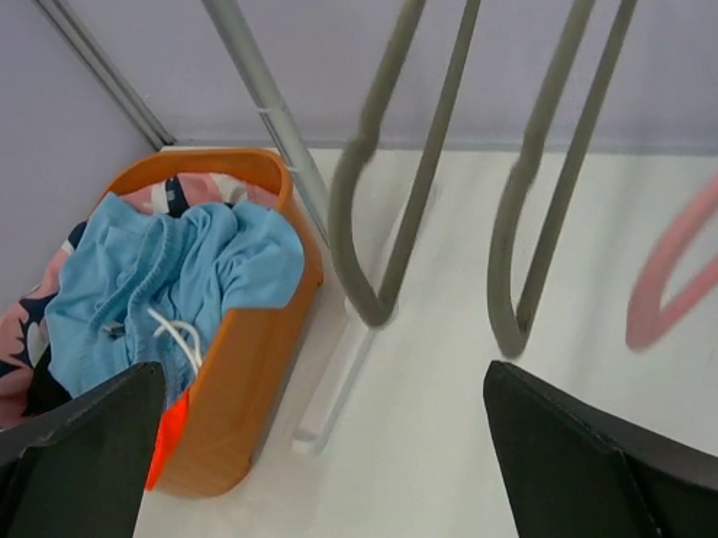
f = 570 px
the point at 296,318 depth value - 25.3 inches
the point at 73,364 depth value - 22.1 inches
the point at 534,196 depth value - 27.5 inches
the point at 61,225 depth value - 35.6 inches
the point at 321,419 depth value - 23.3 inches
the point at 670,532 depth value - 2.8 inches
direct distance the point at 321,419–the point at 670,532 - 21.4 inches
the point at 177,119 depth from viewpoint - 39.2 inches
